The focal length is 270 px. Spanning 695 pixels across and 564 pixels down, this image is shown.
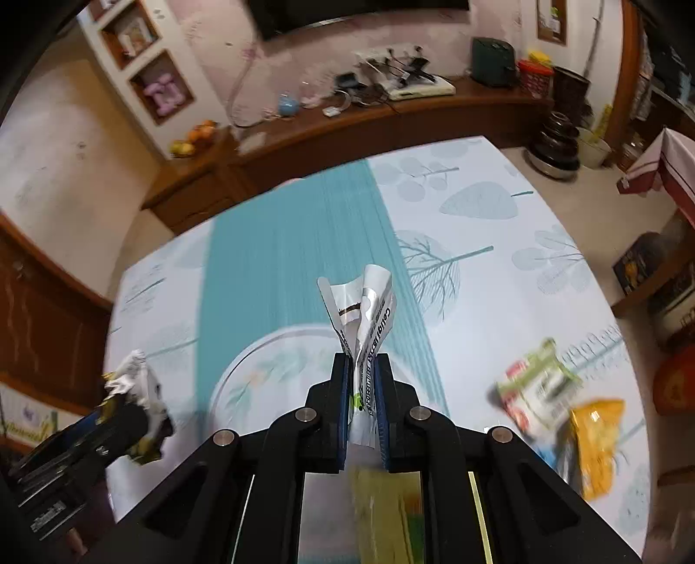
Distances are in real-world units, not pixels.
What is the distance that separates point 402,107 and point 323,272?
4.151 ft

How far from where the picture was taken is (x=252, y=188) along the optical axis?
1263 millimetres

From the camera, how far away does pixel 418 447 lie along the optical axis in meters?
0.065

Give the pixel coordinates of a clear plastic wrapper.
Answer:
[365, 330]

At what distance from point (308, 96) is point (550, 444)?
1.858 m

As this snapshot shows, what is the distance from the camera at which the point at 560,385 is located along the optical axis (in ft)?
0.496

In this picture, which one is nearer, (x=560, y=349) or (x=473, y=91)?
(x=560, y=349)

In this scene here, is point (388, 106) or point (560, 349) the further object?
point (388, 106)

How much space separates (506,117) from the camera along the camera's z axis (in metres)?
1.187

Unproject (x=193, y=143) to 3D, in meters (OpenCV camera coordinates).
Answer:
(-0.866, -0.787, 1.042)

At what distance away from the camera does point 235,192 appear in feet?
3.872

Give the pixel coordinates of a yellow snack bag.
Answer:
(595, 438)

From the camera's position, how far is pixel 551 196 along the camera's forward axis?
1.151m

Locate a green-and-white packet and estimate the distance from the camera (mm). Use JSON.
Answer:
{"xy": [537, 386], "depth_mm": 156}

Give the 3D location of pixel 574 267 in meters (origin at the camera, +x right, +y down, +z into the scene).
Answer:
(0.203, -0.025, 0.192)

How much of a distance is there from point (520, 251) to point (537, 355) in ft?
0.322

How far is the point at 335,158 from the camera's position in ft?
4.097

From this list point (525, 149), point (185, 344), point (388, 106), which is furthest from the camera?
point (525, 149)

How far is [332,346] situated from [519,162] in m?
1.730

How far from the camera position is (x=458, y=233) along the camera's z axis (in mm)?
233
